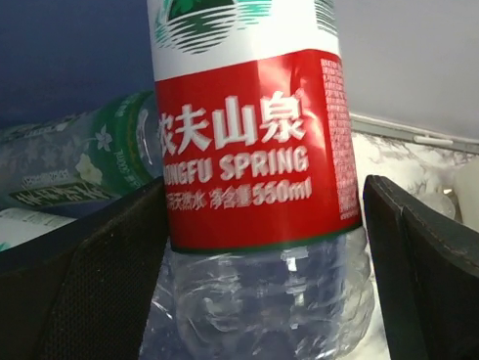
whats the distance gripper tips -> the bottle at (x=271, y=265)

4.3 centimeters.

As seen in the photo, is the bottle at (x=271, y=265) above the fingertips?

No.

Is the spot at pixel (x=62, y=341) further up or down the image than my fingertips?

Down.

